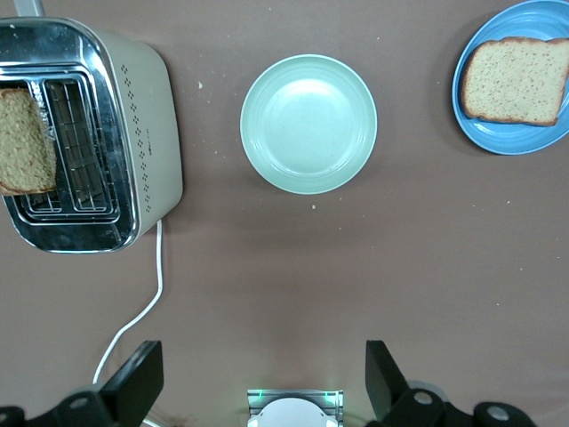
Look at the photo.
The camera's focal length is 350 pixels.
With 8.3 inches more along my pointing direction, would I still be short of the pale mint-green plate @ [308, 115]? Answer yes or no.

yes

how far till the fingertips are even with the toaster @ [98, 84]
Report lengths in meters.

0.196 meters

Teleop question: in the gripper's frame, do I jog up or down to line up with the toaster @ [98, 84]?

up

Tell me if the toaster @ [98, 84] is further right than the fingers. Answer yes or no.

no

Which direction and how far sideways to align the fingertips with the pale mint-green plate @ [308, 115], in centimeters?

right by 4.1 centimeters

